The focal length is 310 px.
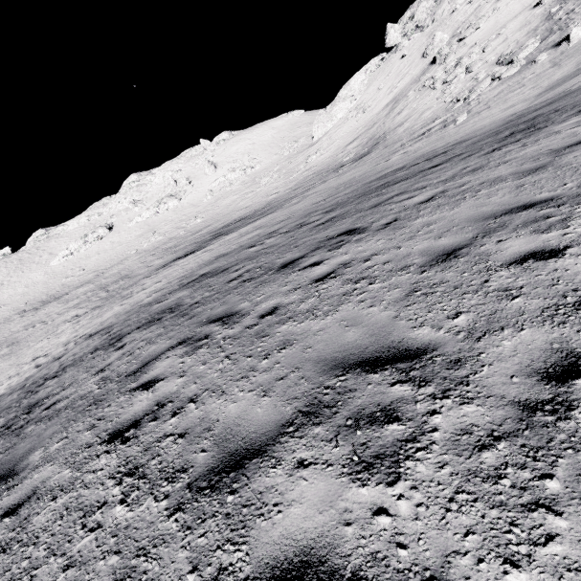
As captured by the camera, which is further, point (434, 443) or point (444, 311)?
point (444, 311)

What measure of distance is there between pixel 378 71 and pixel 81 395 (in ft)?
200

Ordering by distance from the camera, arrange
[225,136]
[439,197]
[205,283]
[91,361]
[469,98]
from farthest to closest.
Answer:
[225,136] > [469,98] > [205,283] > [91,361] > [439,197]

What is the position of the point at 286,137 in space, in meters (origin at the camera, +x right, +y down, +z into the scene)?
(-0.81, -30.30, 61.19)

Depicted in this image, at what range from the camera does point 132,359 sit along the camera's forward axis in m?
6.80

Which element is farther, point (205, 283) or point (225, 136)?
point (225, 136)

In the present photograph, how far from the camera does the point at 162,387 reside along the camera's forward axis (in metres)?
4.71

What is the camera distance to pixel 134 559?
227cm

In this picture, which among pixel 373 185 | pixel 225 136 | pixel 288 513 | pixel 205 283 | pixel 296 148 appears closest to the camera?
pixel 288 513

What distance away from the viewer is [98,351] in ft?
31.1

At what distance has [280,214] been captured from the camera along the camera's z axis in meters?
20.5

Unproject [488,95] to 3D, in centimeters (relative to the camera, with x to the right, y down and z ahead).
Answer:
(1373, -1354, 2165)

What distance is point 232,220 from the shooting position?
38.1 metres

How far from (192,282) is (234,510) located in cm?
1074

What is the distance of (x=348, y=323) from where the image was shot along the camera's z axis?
13.4 feet

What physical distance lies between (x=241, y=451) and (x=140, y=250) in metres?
54.1

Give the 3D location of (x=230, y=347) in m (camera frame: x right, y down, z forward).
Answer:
(-0.98, 0.93, 4.94)

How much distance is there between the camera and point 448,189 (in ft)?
27.0

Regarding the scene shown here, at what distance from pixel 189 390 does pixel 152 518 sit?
1.79m

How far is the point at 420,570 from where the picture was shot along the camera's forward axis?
156cm

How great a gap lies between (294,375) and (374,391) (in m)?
1.02

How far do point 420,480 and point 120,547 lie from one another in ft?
7.94

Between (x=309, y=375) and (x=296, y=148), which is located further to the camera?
(x=296, y=148)
